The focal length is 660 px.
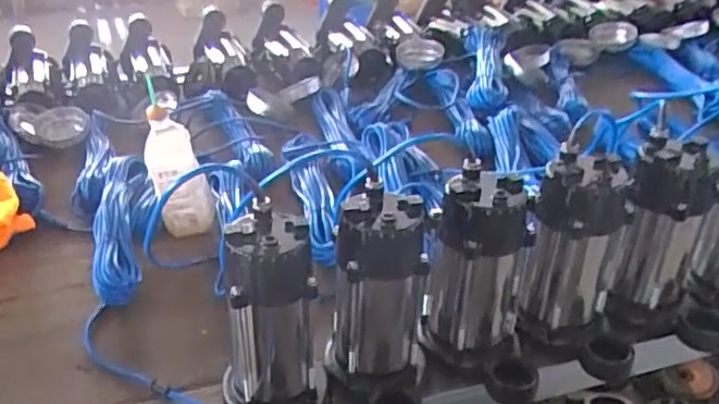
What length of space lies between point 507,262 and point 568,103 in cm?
68.7

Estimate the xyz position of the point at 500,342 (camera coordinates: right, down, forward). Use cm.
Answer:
(16.0, 16.2, 79.2)

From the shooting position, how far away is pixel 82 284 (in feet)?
2.88

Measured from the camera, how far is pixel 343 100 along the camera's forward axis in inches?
51.93

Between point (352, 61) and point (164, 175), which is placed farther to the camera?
point (352, 61)

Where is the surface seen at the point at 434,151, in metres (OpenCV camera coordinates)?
(0.141, -0.096, 1.330)

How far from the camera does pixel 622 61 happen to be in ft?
5.06

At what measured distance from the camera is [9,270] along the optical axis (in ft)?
3.03

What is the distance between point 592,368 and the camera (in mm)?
832

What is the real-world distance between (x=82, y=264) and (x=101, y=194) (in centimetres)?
14.6

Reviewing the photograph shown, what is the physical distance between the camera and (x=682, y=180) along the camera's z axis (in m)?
0.80

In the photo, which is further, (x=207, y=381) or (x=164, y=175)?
(x=164, y=175)

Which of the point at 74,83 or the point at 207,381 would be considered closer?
the point at 207,381

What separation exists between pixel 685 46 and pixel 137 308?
139.4cm

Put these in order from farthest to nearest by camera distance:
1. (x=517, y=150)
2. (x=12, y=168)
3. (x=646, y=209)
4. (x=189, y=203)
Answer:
1. (x=517, y=150)
2. (x=12, y=168)
3. (x=189, y=203)
4. (x=646, y=209)

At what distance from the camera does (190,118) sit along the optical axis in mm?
1262

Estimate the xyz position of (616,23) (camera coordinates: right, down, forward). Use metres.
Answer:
(0.574, -0.404, 1.631)

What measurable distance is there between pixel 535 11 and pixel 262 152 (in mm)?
923

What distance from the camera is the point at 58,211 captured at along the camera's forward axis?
1008 millimetres

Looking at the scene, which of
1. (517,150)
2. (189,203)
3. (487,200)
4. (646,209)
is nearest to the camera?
(487,200)

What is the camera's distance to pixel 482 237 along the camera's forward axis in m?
0.73

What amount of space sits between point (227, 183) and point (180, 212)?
138mm

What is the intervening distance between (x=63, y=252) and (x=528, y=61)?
3.394ft
